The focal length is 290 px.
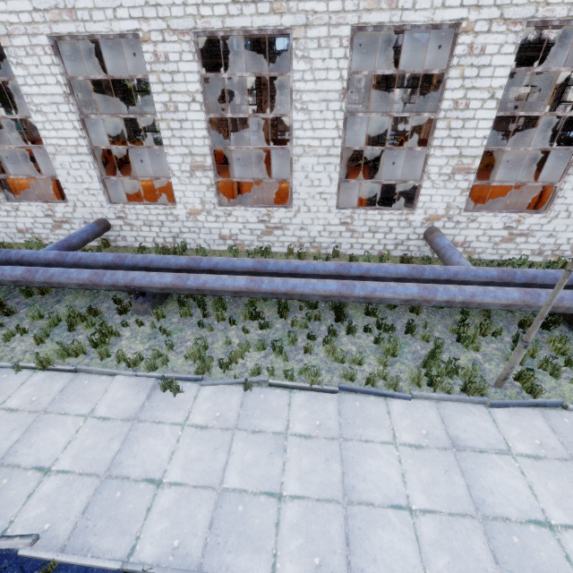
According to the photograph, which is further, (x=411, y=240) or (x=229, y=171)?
(x=229, y=171)

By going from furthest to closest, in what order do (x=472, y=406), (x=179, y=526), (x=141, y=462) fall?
(x=472, y=406) → (x=141, y=462) → (x=179, y=526)

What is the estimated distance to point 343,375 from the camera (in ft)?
21.0

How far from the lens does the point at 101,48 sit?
23.3 meters

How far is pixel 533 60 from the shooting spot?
20.7 meters

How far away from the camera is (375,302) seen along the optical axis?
7.37 m

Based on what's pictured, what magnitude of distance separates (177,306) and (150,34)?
26.2 feet

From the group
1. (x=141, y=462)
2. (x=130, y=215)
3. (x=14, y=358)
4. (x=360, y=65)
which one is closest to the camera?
(x=141, y=462)

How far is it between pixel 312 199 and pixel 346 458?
8288 mm

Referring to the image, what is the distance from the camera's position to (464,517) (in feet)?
14.2

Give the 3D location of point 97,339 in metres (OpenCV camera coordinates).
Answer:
(-4.74, 1.33, 7.18)

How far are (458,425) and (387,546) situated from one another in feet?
8.45

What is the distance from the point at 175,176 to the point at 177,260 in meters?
3.84

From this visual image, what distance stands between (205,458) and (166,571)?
148 cm

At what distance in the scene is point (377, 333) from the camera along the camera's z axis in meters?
7.68

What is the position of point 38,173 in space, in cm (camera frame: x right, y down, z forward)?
(-1229, -562, 1422)

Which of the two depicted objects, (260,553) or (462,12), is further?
(462,12)

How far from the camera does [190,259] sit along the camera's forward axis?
8.61 m

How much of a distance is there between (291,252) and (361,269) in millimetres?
3956

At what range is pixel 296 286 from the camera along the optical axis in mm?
7422

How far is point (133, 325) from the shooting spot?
8.05 m

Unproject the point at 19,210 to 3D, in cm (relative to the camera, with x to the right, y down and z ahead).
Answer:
(-1113, -315, 1193)

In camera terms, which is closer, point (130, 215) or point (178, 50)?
point (178, 50)
